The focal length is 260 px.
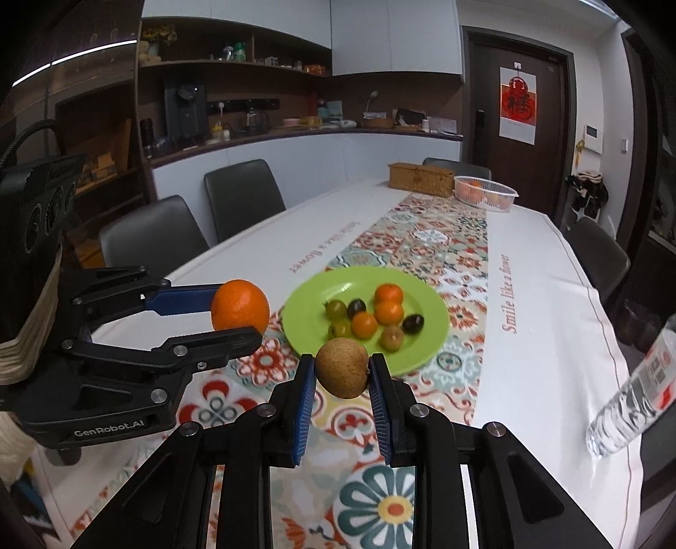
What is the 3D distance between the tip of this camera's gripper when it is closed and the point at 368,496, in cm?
14.4

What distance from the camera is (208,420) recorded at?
0.23 m

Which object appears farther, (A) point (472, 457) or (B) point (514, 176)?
(B) point (514, 176)

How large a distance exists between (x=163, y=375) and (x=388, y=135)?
6.764ft

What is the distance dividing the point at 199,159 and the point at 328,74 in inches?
60.10

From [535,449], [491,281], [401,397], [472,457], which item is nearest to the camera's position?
[472,457]

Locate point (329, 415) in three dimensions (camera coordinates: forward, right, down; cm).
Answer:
(23.9, -1.3, 12.5)

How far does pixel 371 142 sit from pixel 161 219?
1.64m

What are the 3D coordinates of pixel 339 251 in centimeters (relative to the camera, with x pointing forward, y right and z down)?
(52.7, -0.5, -8.0)

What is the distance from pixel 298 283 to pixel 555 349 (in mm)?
427

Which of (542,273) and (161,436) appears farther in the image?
(542,273)

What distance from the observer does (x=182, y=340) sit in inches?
4.10

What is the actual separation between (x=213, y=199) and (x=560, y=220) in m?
2.45

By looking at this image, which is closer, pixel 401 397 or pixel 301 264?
pixel 401 397

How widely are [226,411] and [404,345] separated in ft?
0.72

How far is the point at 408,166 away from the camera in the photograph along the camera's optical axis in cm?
95.1

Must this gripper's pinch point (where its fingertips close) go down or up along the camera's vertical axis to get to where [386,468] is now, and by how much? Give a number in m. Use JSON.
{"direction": "down", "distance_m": 0.121}

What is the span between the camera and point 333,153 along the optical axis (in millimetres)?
1719

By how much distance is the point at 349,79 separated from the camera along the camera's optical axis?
1674 millimetres

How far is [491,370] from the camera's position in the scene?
0.27 metres

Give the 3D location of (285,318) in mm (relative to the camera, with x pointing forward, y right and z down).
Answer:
(330, -73, 35)

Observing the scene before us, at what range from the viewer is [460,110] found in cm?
153.3

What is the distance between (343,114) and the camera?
1976 millimetres

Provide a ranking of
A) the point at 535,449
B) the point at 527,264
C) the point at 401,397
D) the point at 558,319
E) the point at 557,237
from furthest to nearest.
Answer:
the point at 557,237 → the point at 527,264 → the point at 558,319 → the point at 535,449 → the point at 401,397

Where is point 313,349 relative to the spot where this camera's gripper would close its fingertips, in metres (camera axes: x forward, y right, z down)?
(0.165, -0.034, 0.031)

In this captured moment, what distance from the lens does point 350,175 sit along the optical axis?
2003mm

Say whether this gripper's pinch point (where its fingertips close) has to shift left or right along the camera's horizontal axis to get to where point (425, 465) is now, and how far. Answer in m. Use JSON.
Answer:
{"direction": "right", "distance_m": 0.020}
